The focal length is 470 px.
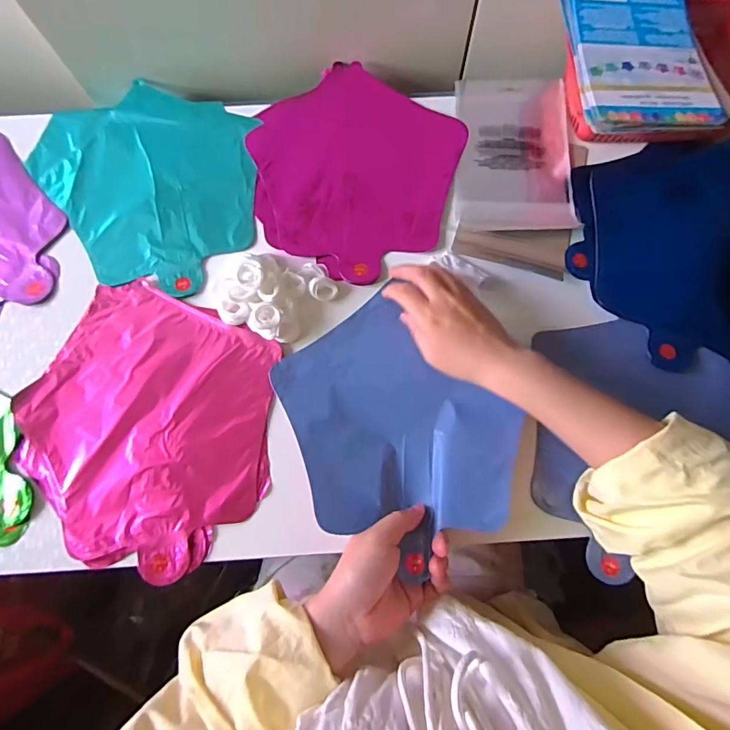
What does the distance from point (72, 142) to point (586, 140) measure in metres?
0.585

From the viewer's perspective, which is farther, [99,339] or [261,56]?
[261,56]

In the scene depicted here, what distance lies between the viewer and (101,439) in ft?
1.473

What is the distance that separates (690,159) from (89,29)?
2.196 ft

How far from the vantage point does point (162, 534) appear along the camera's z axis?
0.424 metres

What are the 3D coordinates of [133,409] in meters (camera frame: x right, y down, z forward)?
(-0.217, 0.040, 0.453)

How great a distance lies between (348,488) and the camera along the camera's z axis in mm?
407

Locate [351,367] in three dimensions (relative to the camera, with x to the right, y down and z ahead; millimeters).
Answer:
(-12, 1, 458)

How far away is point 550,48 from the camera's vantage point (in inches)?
23.39

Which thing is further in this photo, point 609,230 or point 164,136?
point 164,136

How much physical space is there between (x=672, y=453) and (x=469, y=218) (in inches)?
11.61

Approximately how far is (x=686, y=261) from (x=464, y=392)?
0.286 m

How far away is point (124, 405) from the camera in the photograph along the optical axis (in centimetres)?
45.5

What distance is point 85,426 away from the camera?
0.451 meters

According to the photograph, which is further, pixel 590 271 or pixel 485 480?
pixel 590 271

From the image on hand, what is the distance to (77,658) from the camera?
35.27 inches

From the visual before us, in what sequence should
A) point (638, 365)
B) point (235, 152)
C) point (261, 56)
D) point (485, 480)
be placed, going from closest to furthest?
point (485, 480) → point (638, 365) → point (235, 152) → point (261, 56)

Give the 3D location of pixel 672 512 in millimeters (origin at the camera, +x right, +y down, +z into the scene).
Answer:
(206, 97, 315)

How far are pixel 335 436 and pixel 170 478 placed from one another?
154 mm

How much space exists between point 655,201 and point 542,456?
307mm

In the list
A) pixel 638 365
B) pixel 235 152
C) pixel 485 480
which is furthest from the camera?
pixel 235 152

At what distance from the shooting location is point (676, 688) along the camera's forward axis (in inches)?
10.76

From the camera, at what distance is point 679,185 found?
49.3 centimetres
